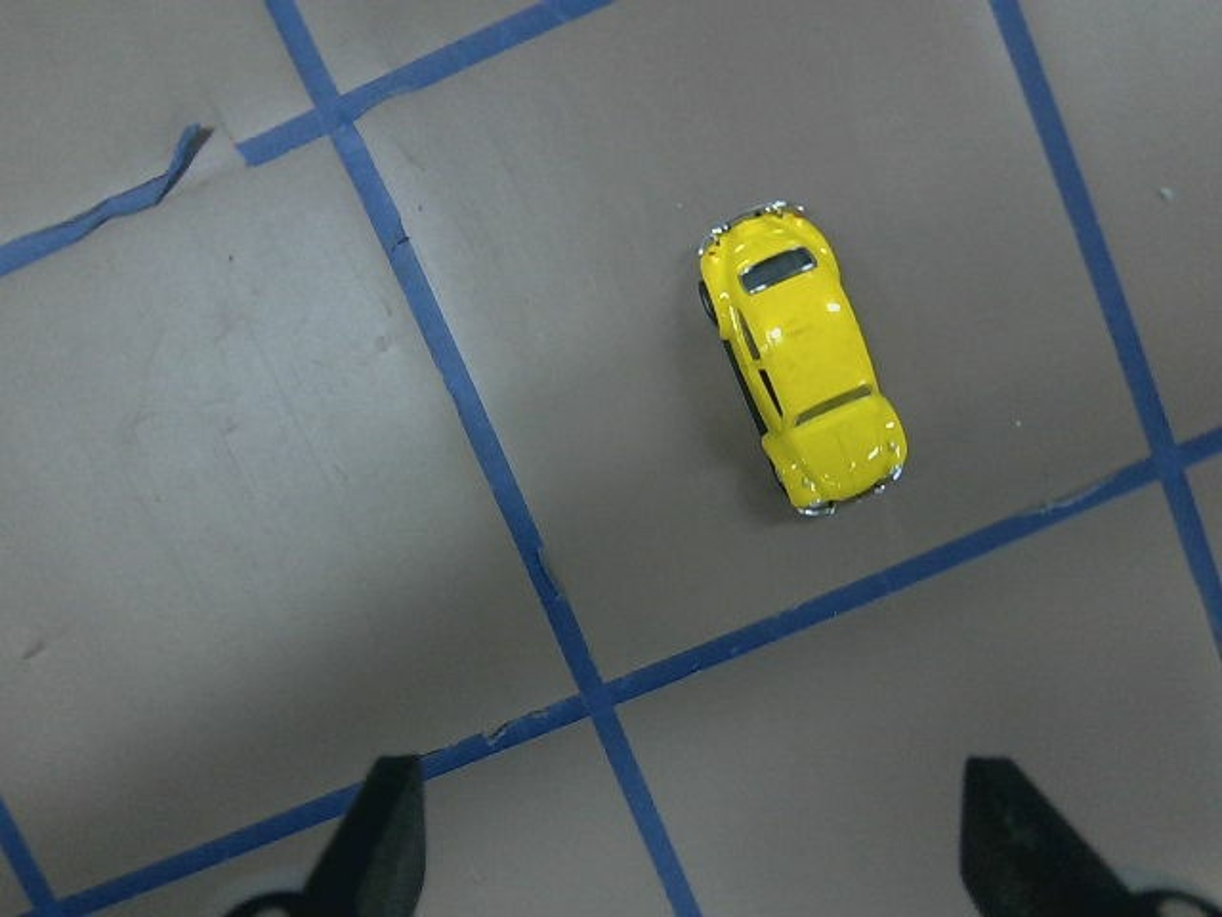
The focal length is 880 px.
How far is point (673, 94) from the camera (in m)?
0.318
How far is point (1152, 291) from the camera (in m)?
0.329
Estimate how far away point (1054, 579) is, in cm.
34.2
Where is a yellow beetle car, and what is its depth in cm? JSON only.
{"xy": [774, 297], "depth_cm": 30.1}
